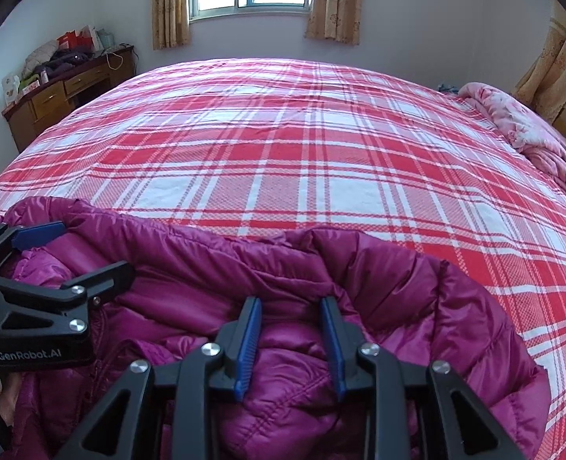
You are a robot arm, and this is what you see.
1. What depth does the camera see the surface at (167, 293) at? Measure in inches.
Approximately 4 in.
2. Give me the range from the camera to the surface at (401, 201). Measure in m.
0.18 m, roughly.
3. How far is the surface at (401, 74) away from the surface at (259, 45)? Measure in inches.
Straight line: 42 in.
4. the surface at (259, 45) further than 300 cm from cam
No
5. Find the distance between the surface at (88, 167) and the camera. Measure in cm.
The depth is 22 cm.
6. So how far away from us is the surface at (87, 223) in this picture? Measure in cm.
Maybe 12 cm.
